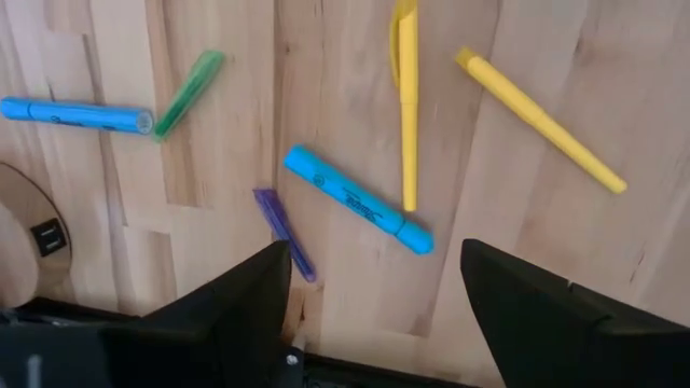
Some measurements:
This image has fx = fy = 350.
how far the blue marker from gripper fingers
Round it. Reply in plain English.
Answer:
Something like 13 cm.
